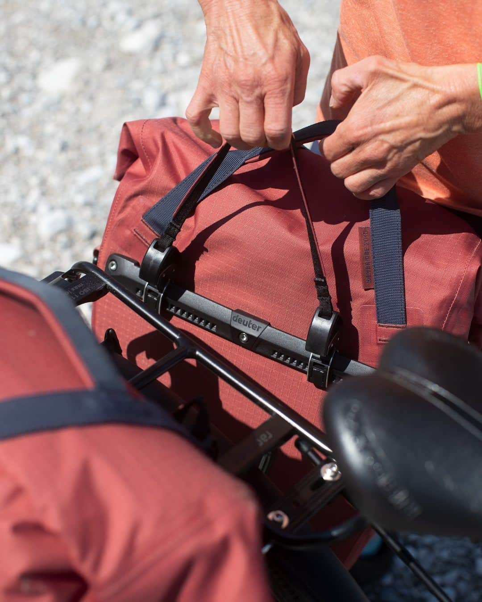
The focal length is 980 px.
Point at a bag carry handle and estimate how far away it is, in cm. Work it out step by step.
Position in the image: (234, 159)
Endpoints: (184, 179), (402, 257)
Span in pixels = √((402 − 184)² + (257 − 179)²) = 232 px
Real span ≈ 22.7 cm
Distance from the camera = focal length × real span ÷ span in pixels = 980 × 22.7 ÷ 232 = 95.9 cm
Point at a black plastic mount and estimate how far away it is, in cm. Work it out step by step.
Position in the image: (243, 326)
Endpoints: (105, 270), (367, 373)
Span in pixels = √((367 − 105)² + (373 − 270)²) = 282 px
Real span ≈ 27.7 cm
Distance from the camera = focal length × real span ÷ span in pixels = 980 × 27.7 ÷ 282 = 96.3 cm
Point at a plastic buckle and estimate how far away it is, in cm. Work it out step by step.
Position in the image: (156, 262)
Endpoints: (145, 280), (169, 246)
Span in pixels = √((169 − 145)² + (280 − 246)²) = 42 px
Real span ≈ 4.1 cm
Distance from the camera = focal length × real span ÷ span in pixels = 980 × 4.1 ÷ 42 = 95.7 cm
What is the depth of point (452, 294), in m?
0.92
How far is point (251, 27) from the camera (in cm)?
91.8
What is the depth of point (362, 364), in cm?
94.1
